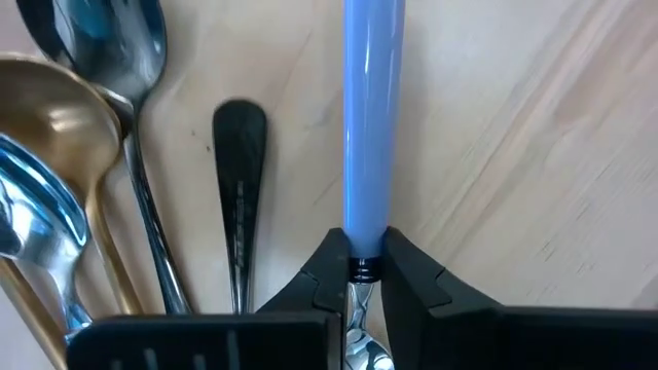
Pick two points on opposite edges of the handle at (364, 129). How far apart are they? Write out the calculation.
Actual size ~ 1.4 cm
Endpoints: (343, 129), (393, 129)
Apparent size = 393 - 343 = 50 px
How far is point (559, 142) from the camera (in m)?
0.111
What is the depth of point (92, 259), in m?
0.114
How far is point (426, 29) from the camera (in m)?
0.104
